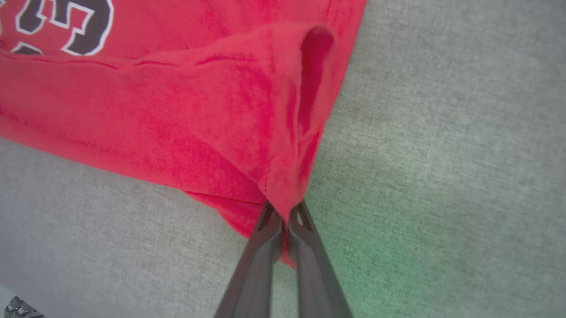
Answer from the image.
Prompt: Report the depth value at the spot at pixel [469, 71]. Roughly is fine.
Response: approx. 9 cm

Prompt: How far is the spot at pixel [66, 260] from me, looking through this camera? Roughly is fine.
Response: approx. 14 cm

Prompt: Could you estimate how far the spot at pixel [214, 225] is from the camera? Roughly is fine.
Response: approx. 12 cm

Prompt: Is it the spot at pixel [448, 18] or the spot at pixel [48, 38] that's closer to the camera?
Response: the spot at pixel [448, 18]

